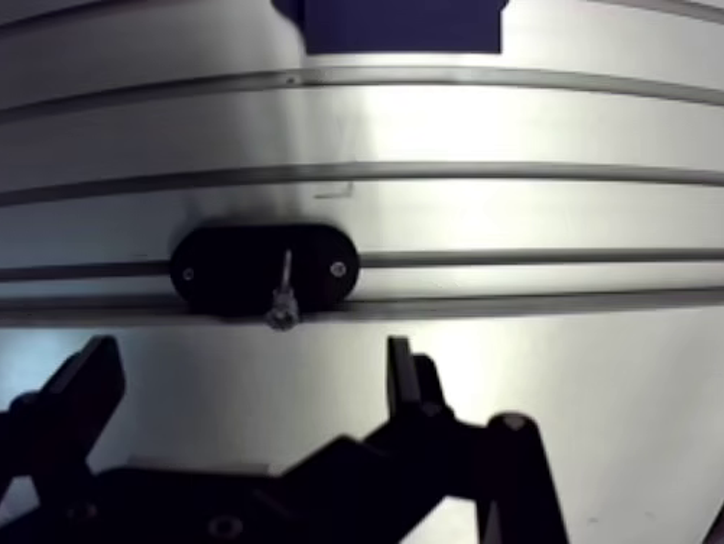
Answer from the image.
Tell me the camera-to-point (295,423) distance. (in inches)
13 inches, roughly.
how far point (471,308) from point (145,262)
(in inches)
The distance is about 7 inches.
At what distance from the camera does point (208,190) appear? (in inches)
Close to 11 inches.
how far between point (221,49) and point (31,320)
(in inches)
Roughly 8 inches in a straight line.
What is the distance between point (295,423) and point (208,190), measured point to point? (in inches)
6 inches
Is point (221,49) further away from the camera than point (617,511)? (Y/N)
N.
